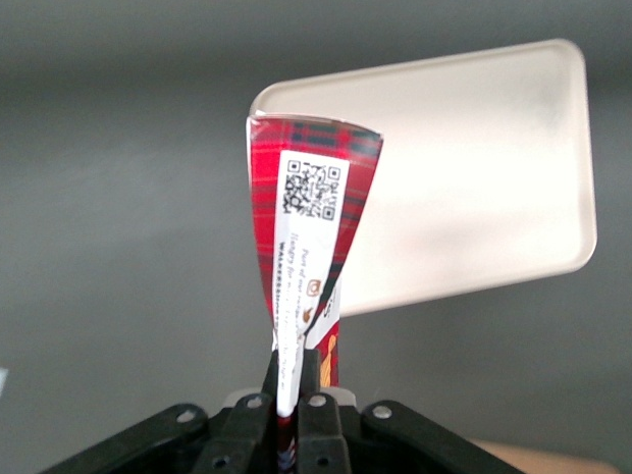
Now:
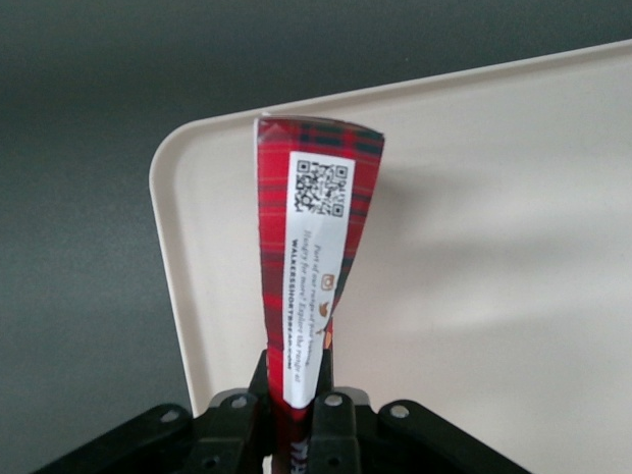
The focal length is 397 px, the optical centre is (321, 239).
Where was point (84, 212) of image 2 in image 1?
[212, 131]
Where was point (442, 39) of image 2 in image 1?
[409, 40]
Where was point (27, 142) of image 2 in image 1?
[180, 90]
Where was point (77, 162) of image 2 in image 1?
[209, 102]
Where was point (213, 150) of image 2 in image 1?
[285, 98]
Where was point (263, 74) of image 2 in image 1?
[313, 56]
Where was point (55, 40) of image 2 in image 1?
[196, 32]
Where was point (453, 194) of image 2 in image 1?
[411, 125]
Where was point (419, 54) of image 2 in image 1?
[396, 48]
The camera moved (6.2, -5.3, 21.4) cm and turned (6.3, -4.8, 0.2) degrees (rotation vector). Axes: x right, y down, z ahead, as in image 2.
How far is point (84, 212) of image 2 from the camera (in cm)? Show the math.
Same point in image 1: (212, 131)
Lens distortion: small
With the camera's turn undone = (212, 131) rotated by (-6.3, 4.8, -0.2) degrees = (249, 179)
Shift in x = 249 − 84 = 165 px
Pixels from centre = 249 − 321 = -72 px
Depth = (focal length × move right − pixels from centre × move ahead) ÷ shift = (397 × 6.2 − (-72) × 21.4) ÷ 165 = (2461.4 − (-1540.8)) ÷ 165 = 4002.2 ÷ 165 = 24.3 cm
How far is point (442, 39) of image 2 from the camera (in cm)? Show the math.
Same point in image 1: (409, 40)
Lens distortion: small
With the camera's turn undone = (409, 40) rotated by (-6.3, 4.8, -0.2) degrees = (439, 88)
Shift in y = 88 − 39 = 49 px
Pixels from centre = 88 − 239 = -151 px
Depth = (focal length × move down − pixels from centre × move ahead) ÷ shift = (397 × (-5.3) − (-151) × 21.4) ÷ 49 = (-2104.1 − (-3231.4)) ÷ 49 = 1127.3 ÷ 49 = 23.0 cm
